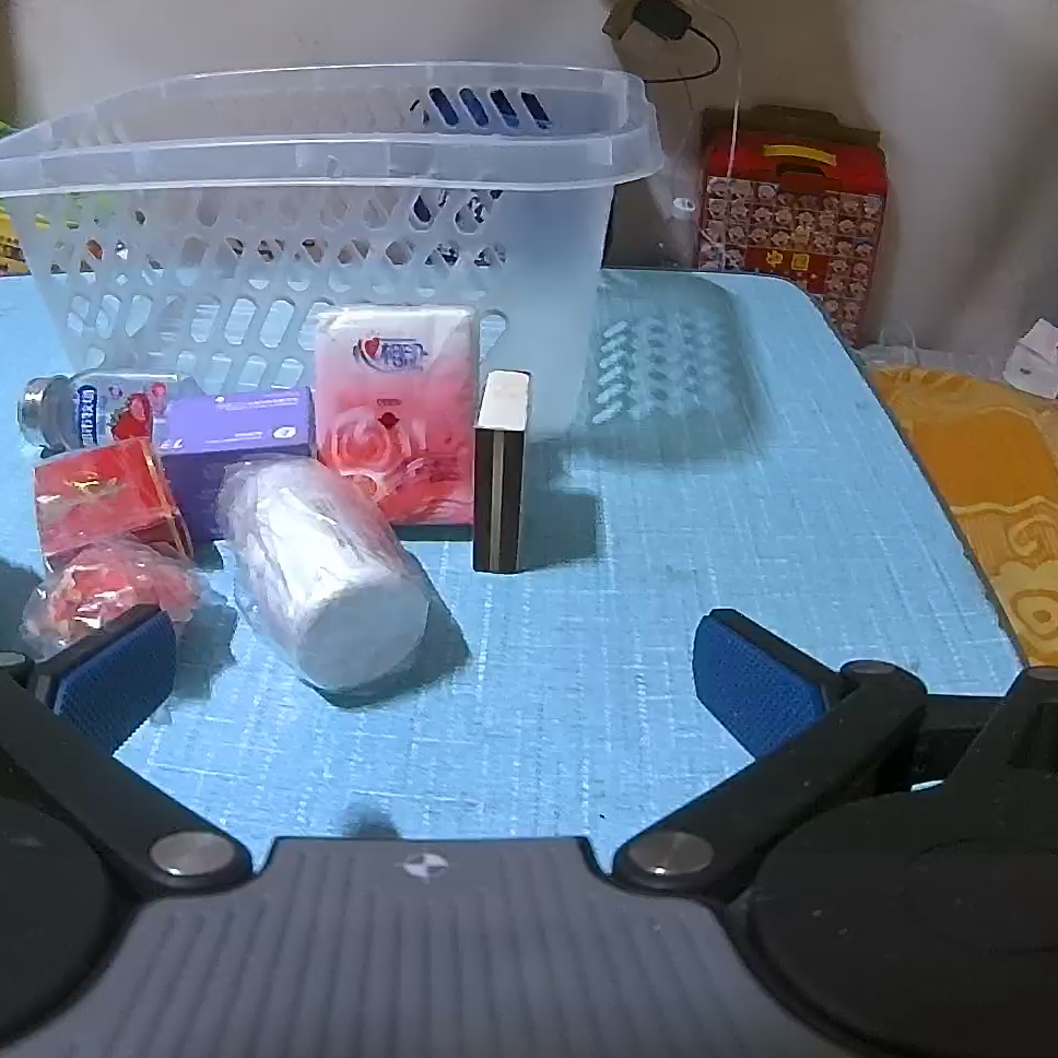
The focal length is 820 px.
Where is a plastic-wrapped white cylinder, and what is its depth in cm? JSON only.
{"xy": [334, 590], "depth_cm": 20.5}
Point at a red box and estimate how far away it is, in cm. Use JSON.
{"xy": [796, 201], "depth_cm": 97.5}
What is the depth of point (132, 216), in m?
0.287
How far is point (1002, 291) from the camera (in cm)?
102.0
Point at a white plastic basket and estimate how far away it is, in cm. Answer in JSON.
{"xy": [195, 221], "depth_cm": 28.2}
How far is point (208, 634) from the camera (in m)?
0.244
